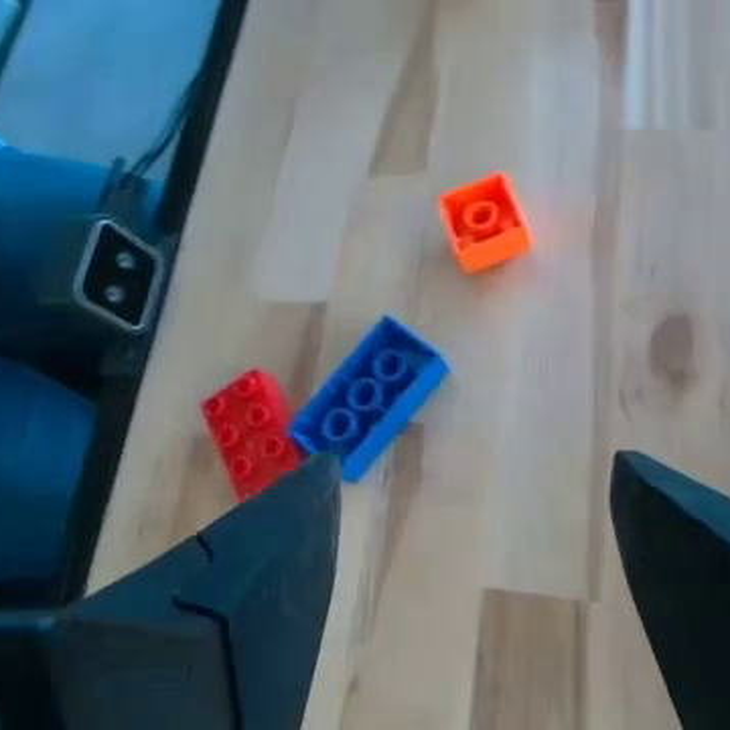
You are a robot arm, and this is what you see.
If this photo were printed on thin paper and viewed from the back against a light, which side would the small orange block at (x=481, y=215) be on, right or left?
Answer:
Left
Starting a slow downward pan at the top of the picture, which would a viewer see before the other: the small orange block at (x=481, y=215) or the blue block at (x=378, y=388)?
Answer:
The small orange block
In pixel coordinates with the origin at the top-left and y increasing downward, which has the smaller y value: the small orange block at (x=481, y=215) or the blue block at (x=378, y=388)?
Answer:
The small orange block
